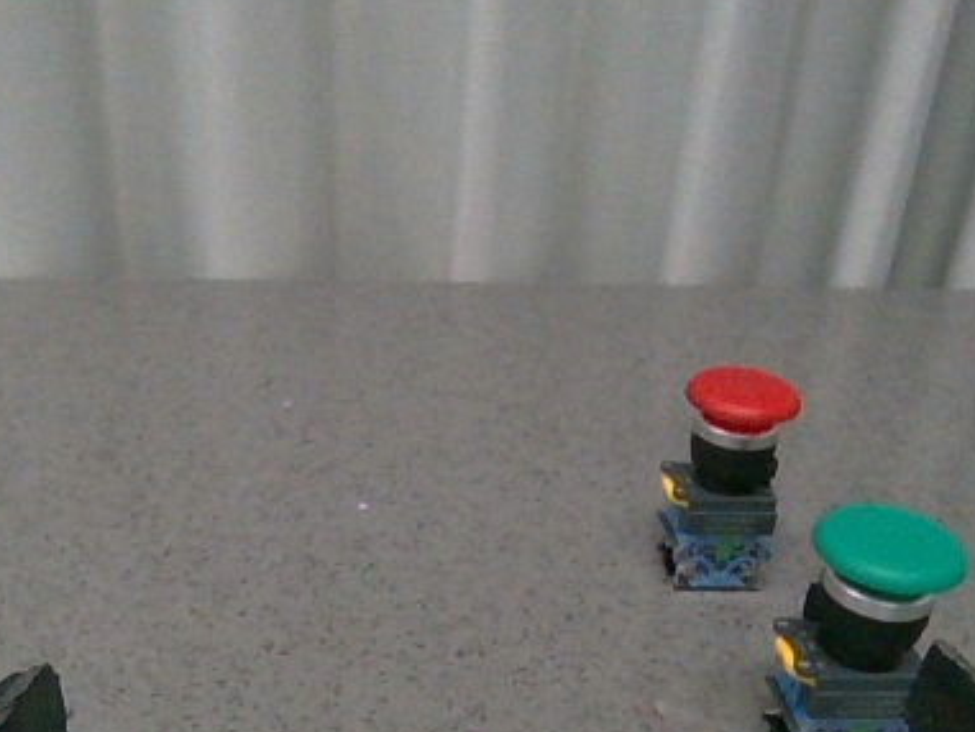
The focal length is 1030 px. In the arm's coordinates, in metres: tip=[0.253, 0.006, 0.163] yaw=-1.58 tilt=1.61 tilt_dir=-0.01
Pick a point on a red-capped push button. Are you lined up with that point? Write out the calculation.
Red-capped push button: at (738, 397)
Spot straight below the gripper: below the image
Gap right in the image ≈ 0.113 m
Gap up in the image ≈ 0.232 m
Image right, in the arm's axes = (cos(yaw), sin(yaw)) = (cos(-1.58), sin(-1.58)) = (-0.009, -1.000)
Image up, in the arm's axes = (-sin(yaw), cos(yaw)) = (1.000, -0.009)
Move = gap right × image right + gap up × image up = 0.113 × (-0.009, -1.000) + 0.232 × (1.000, -0.009) = (0.231, -0.115) m
Target = tip + move = (0.253, 0.006) + (0.231, -0.115) = (0.484, -0.109) m
Length of the move = √(0.231² + (-0.115)²) = 0.258 m
Lined up (within 0.02 m)? 0.258 ≥ 0.02, so no
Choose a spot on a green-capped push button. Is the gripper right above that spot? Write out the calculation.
Green-capped push button: at (891, 551)
Spot straight below the gripper: below the image
Gap right in the image ≈ 0.124 m
Gap up in the image ≈ 0.141 m
Image right, in the arm's axes = (cos(yaw), sin(yaw)) = (cos(-1.58), sin(-1.58)) = (-0.009, -1.000)
Image up, in the arm's axes = (-sin(yaw), cos(yaw)) = (1.000, -0.009)
Move = gap right × image right + gap up × image up = 0.124 × (-0.009, -1.000) + 0.141 × (1.000, -0.009) = (0.140, -0.125) m
Target = tip + move = (0.253, 0.006) + (0.140, -0.125) = (0.393, -0.119) m
Length of the move = √(0.140² + (-0.125)²) = 0.188 m
Lined up (within 0.02 m)? 0.188 ≥ 0.02, so no
